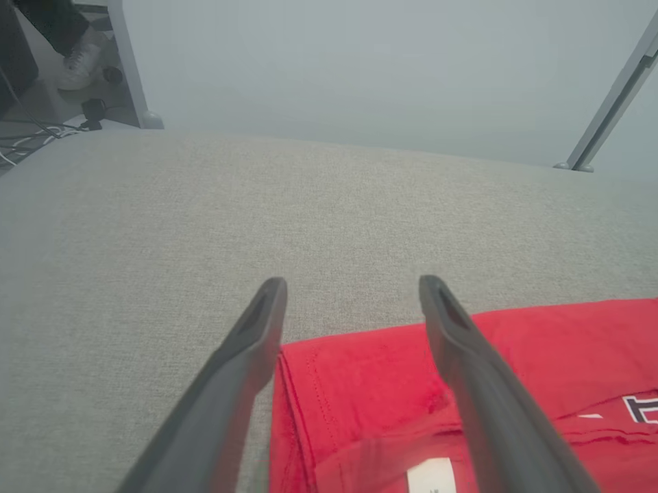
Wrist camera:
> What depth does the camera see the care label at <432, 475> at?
approx. 17.0 cm
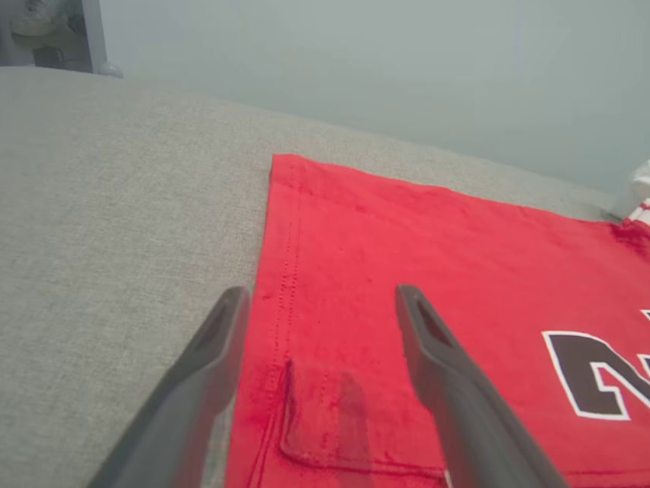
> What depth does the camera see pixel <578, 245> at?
approx. 24.9 cm
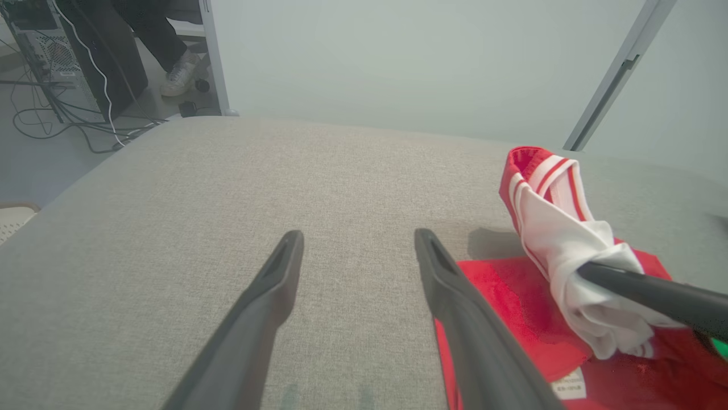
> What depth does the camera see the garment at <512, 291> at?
approx. 23.1 cm
